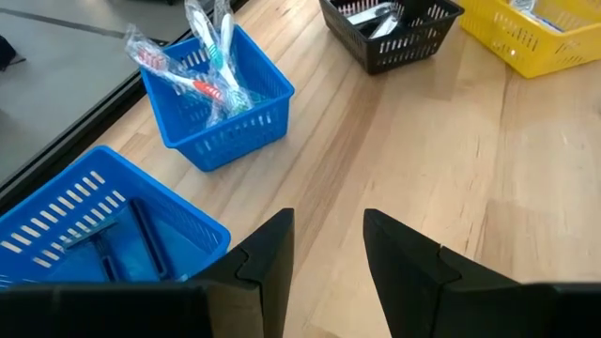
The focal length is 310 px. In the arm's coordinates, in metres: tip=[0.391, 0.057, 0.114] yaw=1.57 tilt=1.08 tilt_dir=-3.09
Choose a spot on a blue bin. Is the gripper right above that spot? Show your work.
Blue bin: at (211, 145)
Spot straight below the gripper: (336, 321)
Offset right in the image: about -0.095 m
Offset up in the image: about 0.128 m
Image right, in the arm's axes = (cos(yaw), sin(yaw)) = (cos(1.57), sin(1.57)) = (0.001, 1.000)
Image up, in the arm's axes = (-sin(yaw), cos(yaw)) = (-1.000, 0.001)
Move = offset right * image right + offset up * image up = -0.095 * (0.001, 1.000) + 0.128 * (-1.000, 0.001) = (-0.128, -0.095) m
Goal = tip + move = (0.391, 0.057) + (-0.128, -0.095) = (0.263, -0.038) m
Distance to move = sqrt((-0.128)^2 + (-0.095)^2) = 0.159 m
Lined up (within 0.02 m)? 0.159 >= 0.02, so no
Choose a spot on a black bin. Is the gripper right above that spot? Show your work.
Black bin: at (408, 46)
Spot straight below the gripper: (336, 321)
Offset right in the image: about 0.094 m
Offset up in the image: about 0.253 m
Image right, in the arm's axes = (cos(yaw), sin(yaw)) = (cos(1.57), sin(1.57)) = (0.001, 1.000)
Image up, in the arm's axes = (-sin(yaw), cos(yaw)) = (-1.000, 0.001)
Move = offset right * image right + offset up * image up = 0.094 * (0.001, 1.000) + 0.253 * (-1.000, 0.001) = (-0.253, 0.094) m
Goal = tip + move = (0.391, 0.057) + (-0.253, 0.094) = (0.138, 0.151) m
Distance to move = sqrt((-0.253)^2 + 0.094^2) = 0.270 m
Lined up (within 0.02 m)? 0.270 >= 0.02, so no
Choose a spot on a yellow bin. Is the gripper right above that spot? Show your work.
Yellow bin: at (541, 51)
Spot straight below the gripper: (336, 321)
Offset right in the image: about 0.204 m
Offset up in the image: about 0.209 m
Image right, in the arm's axes = (cos(yaw), sin(yaw)) = (cos(1.57), sin(1.57)) = (0.001, 1.000)
Image up, in the arm's axes = (-sin(yaw), cos(yaw)) = (-1.000, 0.001)
Move = offset right * image right + offset up * image up = 0.204 * (0.001, 1.000) + 0.209 * (-1.000, 0.001) = (-0.209, 0.204) m
Goal = tip + move = (0.391, 0.057) + (-0.209, 0.204) = (0.182, 0.261) m
Distance to move = sqrt((-0.209)^2 + 0.204^2) = 0.292 m
Lined up (within 0.02 m)? 0.292 >= 0.02, so no
